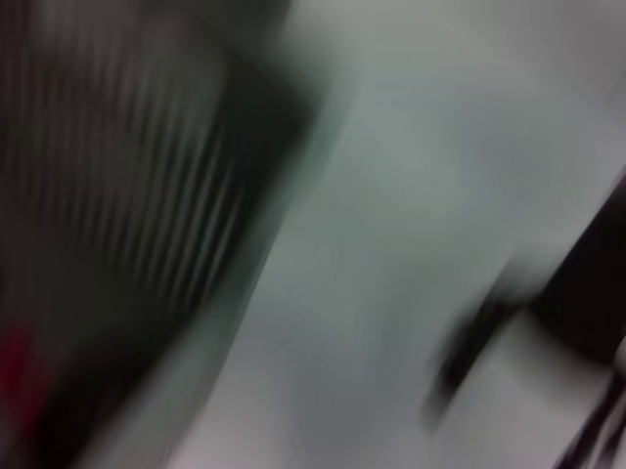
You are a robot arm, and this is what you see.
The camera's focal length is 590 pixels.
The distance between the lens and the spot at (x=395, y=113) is 0.574 m.
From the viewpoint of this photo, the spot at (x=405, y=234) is 0.488 m away.
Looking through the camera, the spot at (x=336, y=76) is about 0.580 m away.
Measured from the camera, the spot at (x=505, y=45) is 0.702 m away.
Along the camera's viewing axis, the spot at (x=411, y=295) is 0.453 m out.
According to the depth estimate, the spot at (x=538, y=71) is 0.692 m from the camera.
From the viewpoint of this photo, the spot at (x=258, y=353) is 0.390 m away.
